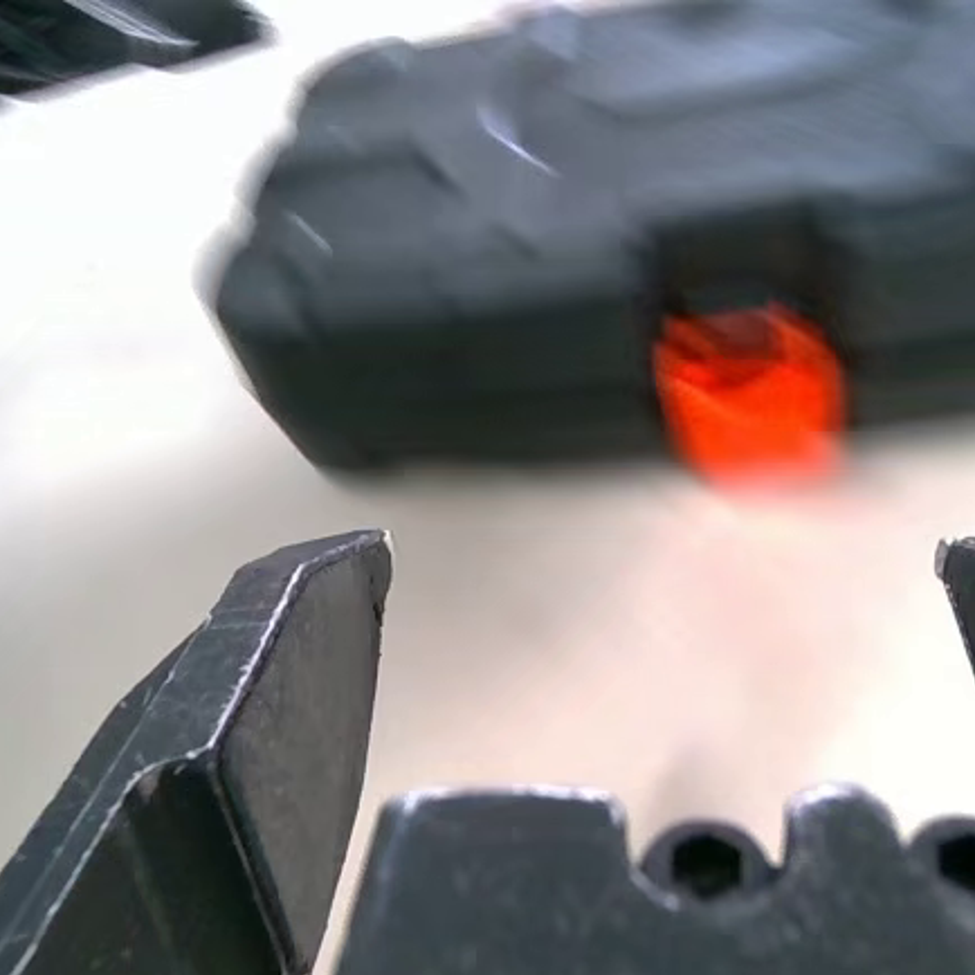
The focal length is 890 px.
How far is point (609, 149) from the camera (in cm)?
19.4
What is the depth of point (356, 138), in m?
0.219
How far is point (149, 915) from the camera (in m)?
0.057
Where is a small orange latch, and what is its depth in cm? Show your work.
Pixel: (746, 380)
Edge pixels: (659, 390), (843, 390)
Size in the image = 843 - 659 = 184 px
True size ~ 3.9 cm
Distance from the camera = focal length * true size / size in the image = 890 * 3.9 / 184 = 18.9 cm
